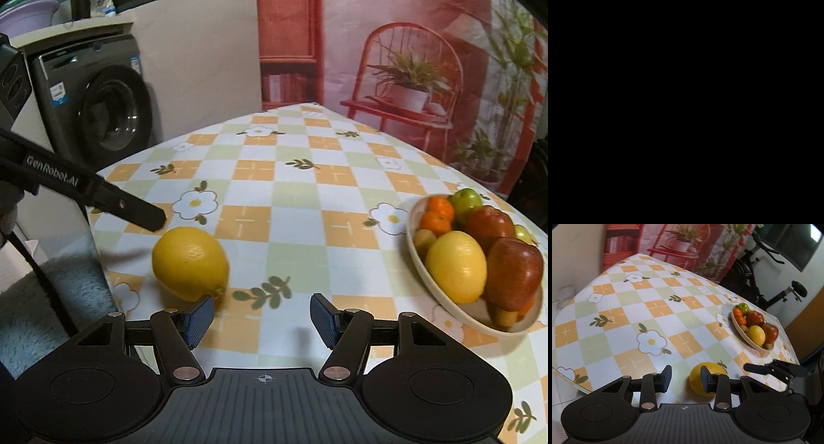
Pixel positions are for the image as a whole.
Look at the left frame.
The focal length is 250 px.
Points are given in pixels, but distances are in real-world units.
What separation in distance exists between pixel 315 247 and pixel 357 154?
0.744 ft

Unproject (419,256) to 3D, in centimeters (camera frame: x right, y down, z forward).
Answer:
(14.2, 1.6, 20.1)

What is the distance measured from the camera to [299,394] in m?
0.050

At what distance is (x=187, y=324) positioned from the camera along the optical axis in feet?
0.309

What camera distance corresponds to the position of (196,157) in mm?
379

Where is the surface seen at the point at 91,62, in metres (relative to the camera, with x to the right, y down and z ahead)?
(-0.658, -0.675, 0.632)

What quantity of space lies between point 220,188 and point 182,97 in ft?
3.473

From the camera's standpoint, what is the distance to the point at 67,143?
660mm

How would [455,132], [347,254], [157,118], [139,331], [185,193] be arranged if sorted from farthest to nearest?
1. [157,118]
2. [455,132]
3. [185,193]
4. [347,254]
5. [139,331]

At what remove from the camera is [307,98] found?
0.765 meters

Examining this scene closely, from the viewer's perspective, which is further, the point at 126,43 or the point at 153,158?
the point at 126,43

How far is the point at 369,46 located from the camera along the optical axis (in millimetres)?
595

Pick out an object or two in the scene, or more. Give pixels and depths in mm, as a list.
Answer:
- green apple (465, 201): 221 mm
- loose lemon (190, 263): 168 mm
- cream bowl (455, 313): 155 mm
- washing machine (109, 109): 921 mm

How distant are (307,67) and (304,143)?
49.7 centimetres

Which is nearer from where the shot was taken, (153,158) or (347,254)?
(347,254)

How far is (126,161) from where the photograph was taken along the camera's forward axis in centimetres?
39.4

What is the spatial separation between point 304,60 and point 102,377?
89.4 cm

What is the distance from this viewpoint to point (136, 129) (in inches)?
40.30
